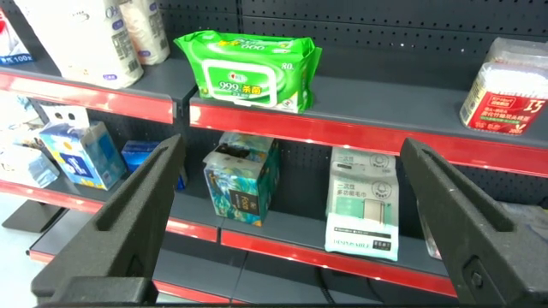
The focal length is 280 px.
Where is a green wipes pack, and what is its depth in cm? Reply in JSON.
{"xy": [253, 69], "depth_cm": 39.5}
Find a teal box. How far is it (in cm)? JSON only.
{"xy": [80, 146], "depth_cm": 72.0}
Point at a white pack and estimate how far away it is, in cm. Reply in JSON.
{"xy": [79, 26], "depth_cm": 43.2}
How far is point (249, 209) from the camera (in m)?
0.699
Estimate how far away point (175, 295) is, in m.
0.980
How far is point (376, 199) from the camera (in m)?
0.707
